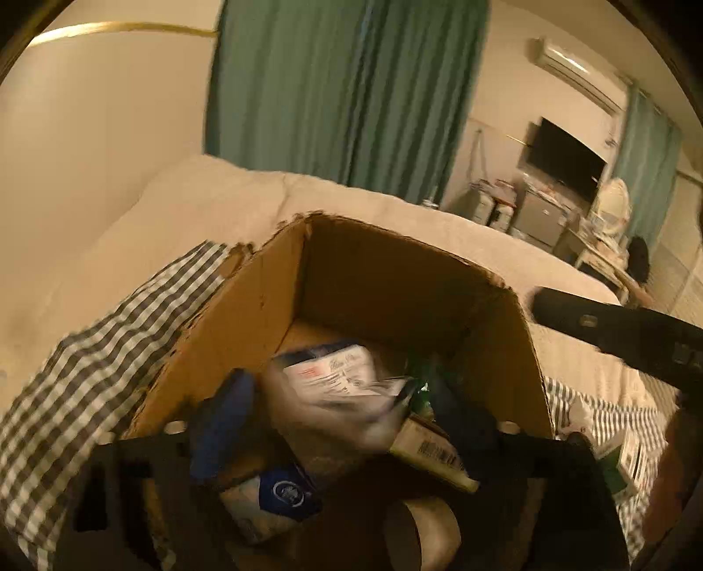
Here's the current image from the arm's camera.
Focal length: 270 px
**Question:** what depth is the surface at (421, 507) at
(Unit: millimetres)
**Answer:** 142 mm

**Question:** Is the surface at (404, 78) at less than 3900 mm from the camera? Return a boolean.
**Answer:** true

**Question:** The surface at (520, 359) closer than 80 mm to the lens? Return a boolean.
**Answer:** false

